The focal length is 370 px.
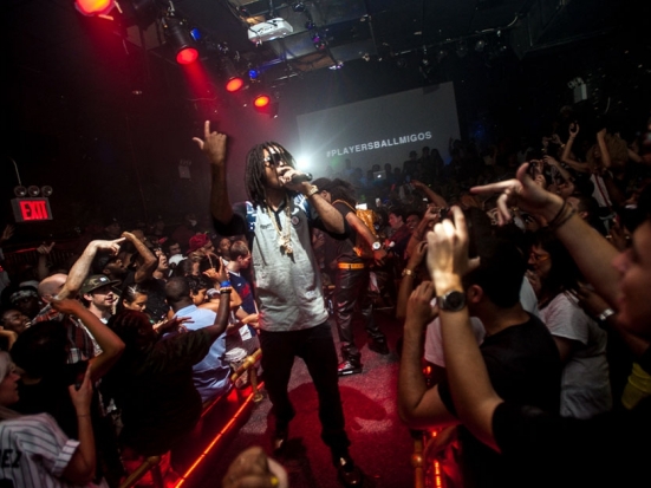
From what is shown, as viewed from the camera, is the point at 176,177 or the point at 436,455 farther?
the point at 176,177

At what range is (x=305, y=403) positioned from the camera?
4101 millimetres

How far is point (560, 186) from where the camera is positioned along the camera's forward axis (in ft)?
14.7

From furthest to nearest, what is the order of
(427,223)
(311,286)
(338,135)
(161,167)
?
(338,135)
(161,167)
(427,223)
(311,286)

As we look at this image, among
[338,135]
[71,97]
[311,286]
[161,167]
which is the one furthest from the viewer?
[338,135]

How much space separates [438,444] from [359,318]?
173 inches

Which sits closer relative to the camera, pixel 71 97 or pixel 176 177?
pixel 71 97

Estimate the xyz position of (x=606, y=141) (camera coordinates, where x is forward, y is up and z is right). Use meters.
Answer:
(5.27, 1.47, 4.03)

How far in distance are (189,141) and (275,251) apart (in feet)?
35.3

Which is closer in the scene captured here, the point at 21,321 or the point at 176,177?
the point at 21,321

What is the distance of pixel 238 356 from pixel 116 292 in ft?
5.98

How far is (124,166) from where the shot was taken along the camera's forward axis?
965cm

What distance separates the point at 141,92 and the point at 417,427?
1032 cm

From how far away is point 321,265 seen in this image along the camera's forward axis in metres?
8.23

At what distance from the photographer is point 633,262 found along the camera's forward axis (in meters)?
1.01

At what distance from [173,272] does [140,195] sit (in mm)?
4427

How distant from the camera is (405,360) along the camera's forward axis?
1.50 meters

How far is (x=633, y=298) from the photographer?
0.98 m

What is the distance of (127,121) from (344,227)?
9367mm

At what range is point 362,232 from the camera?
10.2ft

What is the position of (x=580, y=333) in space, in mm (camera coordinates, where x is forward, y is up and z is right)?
(1961, -479, 1360)

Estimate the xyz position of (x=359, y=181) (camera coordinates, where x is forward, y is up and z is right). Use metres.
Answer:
(15.82, 2.64, 1.45)

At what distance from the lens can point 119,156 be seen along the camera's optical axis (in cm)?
957
